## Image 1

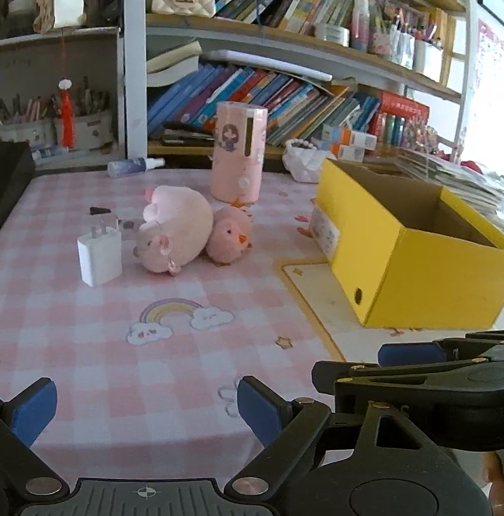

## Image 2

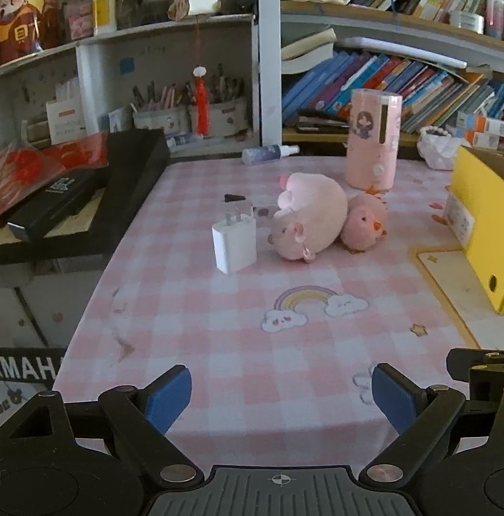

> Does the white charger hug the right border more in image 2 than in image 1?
yes
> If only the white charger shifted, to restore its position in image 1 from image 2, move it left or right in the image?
left
